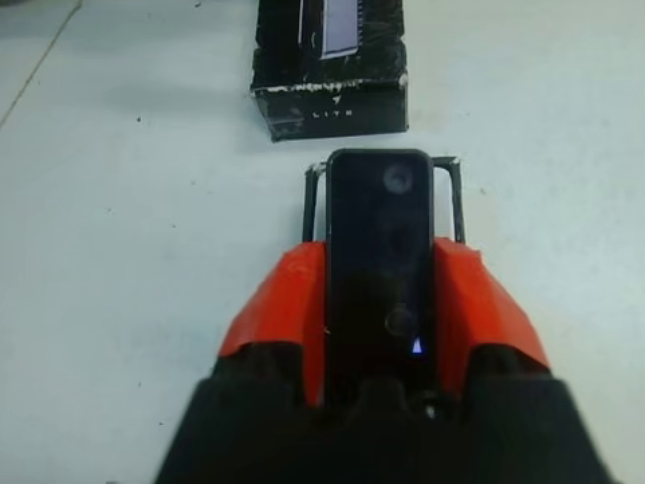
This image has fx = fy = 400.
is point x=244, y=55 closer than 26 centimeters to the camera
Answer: yes
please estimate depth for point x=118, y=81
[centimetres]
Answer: 20.2
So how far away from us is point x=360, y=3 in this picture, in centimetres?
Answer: 16.1
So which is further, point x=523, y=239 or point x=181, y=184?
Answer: point x=181, y=184
